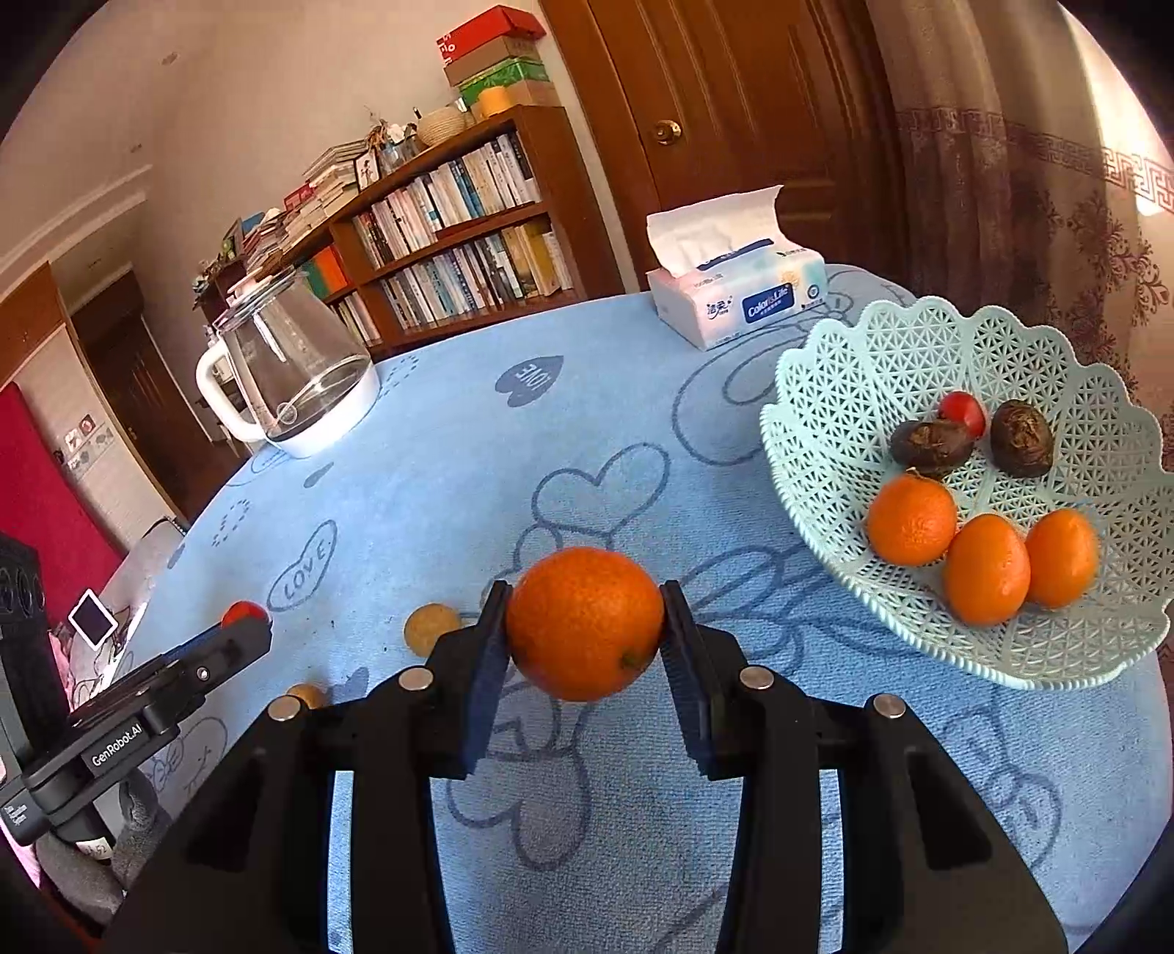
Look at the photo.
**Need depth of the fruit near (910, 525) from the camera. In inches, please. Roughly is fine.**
5 in

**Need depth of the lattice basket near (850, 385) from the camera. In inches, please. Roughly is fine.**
8 in

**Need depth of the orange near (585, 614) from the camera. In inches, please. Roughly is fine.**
4 in

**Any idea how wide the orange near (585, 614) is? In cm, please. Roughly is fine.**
4 cm

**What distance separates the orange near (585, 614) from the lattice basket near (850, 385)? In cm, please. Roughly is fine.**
18 cm

